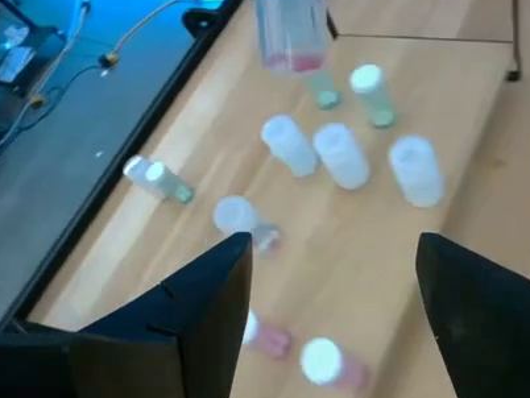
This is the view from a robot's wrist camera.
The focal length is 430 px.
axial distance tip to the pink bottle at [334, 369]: 106 millimeters
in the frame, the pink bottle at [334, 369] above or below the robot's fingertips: Below
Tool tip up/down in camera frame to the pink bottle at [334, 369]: Down
